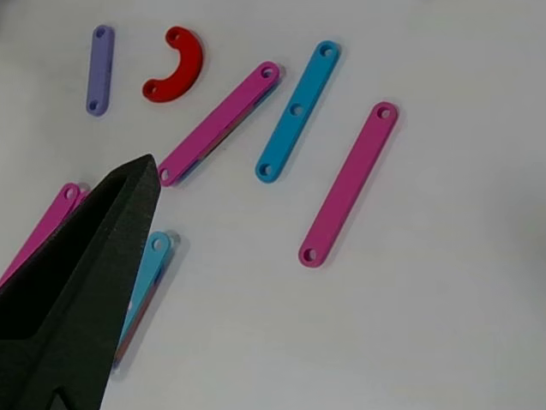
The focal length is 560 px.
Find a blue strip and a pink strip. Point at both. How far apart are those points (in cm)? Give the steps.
Blue strip: pixel (327, 52), depth ≈ 43.4 cm
Pink strip: pixel (377, 129), depth ≈ 39.7 cm
Offset in the image plane ≈ 7.3 cm
Depth offset = 43.4 - 39.7 = 3.7 cm
Total distance = √(offset in the image plane² + depth offset²) = √(7.3² + 3.7²) = 8.2 cm
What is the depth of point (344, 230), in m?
0.39
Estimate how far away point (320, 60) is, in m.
0.43
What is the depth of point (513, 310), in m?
0.34
